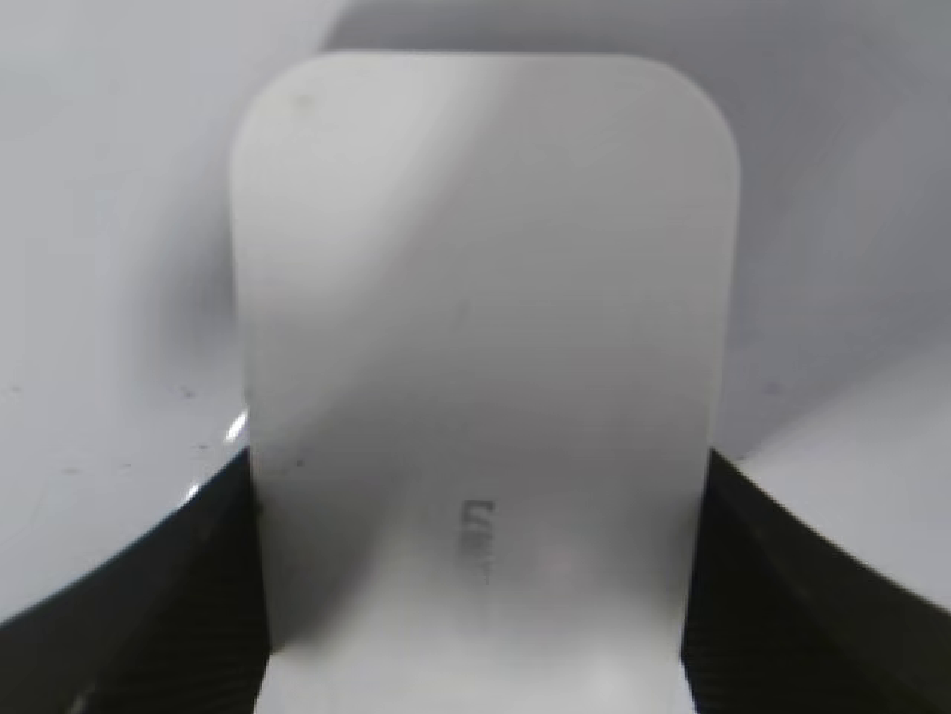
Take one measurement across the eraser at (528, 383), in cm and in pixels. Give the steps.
True size ≈ 6.2 cm
Endpoints: (245, 383), (718, 383)
Size in pixels = 718 − 245 = 473 px
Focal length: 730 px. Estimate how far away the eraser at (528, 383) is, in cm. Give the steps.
Depth = focal length × true size / size in pixels = 730 × 6.2 / 473 = 9.6 cm
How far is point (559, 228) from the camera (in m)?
0.09
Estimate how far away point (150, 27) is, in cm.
11.8
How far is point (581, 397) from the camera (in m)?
0.10
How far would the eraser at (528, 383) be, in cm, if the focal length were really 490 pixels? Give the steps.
Depth = focal length × true size / size in pixels = 490 × 6.2 / 473 = 6.4 cm
